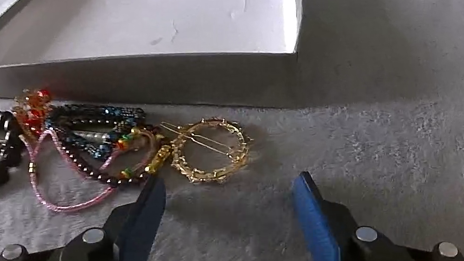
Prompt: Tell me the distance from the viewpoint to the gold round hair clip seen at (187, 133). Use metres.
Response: about 0.147 m

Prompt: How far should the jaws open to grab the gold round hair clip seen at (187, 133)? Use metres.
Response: about 0.037 m

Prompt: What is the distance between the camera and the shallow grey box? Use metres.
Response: about 0.216 m

